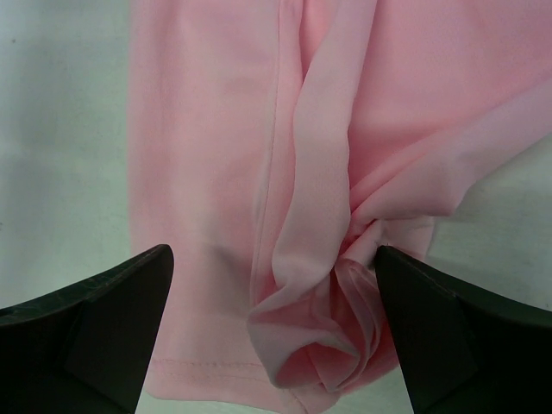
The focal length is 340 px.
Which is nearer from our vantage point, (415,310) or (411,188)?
(415,310)

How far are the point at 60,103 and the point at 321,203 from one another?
184 millimetres

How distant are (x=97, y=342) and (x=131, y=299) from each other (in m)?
0.021

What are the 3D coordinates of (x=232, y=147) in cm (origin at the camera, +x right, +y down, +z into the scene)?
(-2.2, -3.1, 17.9)

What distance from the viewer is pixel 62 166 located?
22.0 cm

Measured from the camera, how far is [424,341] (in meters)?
0.099

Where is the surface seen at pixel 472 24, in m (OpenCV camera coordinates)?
(0.083, -0.076, 0.140)

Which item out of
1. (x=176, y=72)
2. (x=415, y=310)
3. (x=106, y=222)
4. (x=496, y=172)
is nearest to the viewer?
(x=415, y=310)

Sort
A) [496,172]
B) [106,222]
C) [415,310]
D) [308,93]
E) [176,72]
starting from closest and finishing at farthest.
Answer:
[415,310]
[496,172]
[308,93]
[176,72]
[106,222]

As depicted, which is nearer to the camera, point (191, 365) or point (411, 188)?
point (411, 188)

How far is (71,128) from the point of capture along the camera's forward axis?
0.215m

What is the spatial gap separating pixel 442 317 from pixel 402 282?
29mm

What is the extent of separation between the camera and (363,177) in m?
0.158

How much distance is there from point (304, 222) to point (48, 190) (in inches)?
7.14

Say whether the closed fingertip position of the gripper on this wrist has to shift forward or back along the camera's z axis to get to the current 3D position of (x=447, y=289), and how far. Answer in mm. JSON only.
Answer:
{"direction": "back", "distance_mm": 58}

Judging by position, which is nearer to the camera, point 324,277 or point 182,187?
point 324,277

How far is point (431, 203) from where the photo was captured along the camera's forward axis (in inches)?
5.53

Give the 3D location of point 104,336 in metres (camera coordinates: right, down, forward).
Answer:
(-0.047, 0.036, 0.093)

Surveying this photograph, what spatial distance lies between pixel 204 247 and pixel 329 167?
0.268 ft

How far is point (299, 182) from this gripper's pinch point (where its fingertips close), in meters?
0.033

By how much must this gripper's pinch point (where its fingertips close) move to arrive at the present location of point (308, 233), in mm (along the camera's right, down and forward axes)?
(18, -6, 6)

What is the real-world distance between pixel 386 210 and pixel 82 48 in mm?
204

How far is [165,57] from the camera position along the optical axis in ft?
0.608

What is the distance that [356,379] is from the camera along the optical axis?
15.6cm

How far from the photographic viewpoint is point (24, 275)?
0.240 meters

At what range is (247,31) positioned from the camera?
170 mm

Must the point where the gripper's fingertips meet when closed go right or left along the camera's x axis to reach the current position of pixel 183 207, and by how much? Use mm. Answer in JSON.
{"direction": "left", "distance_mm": 47}
